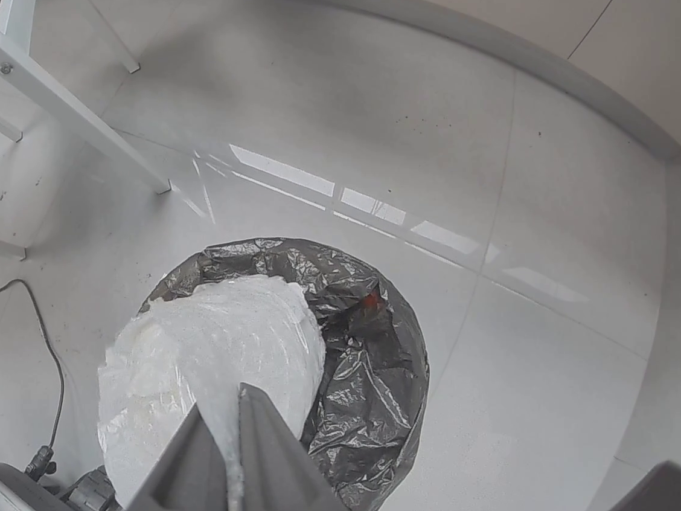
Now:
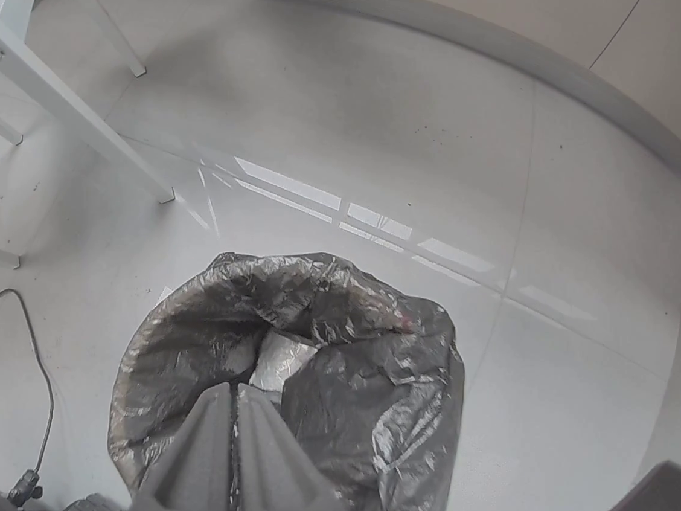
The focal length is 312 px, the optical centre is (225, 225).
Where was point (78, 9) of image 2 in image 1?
[70, 7]
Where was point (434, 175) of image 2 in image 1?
[414, 163]
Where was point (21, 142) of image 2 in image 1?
[21, 138]
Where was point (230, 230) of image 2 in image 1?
[226, 217]
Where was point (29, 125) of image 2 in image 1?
[28, 123]
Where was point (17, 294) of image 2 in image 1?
[25, 284]
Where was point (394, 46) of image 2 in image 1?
[378, 39]
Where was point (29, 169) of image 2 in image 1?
[30, 165]
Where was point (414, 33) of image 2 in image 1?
[398, 25]
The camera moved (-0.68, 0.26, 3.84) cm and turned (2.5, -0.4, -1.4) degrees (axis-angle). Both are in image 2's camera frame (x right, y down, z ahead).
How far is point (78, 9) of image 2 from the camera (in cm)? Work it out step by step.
Same point in image 1: (70, 7)
Lens distortion: too large to triangulate
Depth by eye ≈ 85.3 cm
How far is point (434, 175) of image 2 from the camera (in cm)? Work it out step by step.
Same point in image 1: (414, 163)
Lens distortion: too large to triangulate
Depth by eye ≈ 43.4 cm
